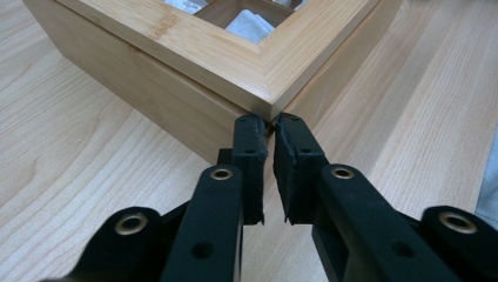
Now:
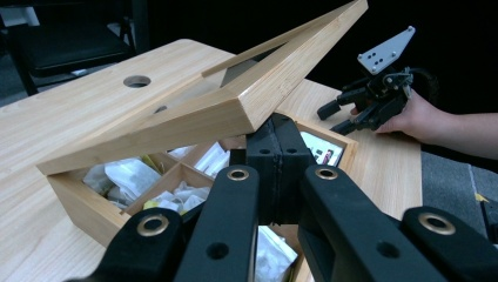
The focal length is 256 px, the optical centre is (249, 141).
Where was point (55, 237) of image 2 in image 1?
[44, 66]
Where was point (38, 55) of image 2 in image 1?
out of view
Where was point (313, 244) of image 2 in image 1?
on the gripper
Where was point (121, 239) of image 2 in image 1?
on the gripper
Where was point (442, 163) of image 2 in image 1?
out of view
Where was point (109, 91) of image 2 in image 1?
out of view
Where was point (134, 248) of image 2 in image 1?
on the gripper
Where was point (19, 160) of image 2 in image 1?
out of view
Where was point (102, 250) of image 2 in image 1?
[89, 80]
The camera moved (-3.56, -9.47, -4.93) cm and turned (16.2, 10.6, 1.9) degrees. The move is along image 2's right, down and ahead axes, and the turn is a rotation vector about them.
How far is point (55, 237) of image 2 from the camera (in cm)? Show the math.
Match in image 1: (44, 66)
Lens distortion: small
With the camera's turn undone = (44, 66) rotated by (-16.2, -10.6, -1.9) degrees = (-38, 142)
Shift in y = 142 − 237 = -95 px
Pixels from centre = 142 − 141 = 1 px
Depth = (focal length × move down − pixels from centre × move ahead) / shift = (256 × (-9.47) − 1 × (-4.93)) / (-95) = (-2424.32 − (-4.93)) / (-95) = -2419.39 / (-95) = 25.5 cm
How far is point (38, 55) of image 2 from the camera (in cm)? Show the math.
Match in image 1: out of view, so can't triangulate
Estimated depth ≈ 97.3 cm
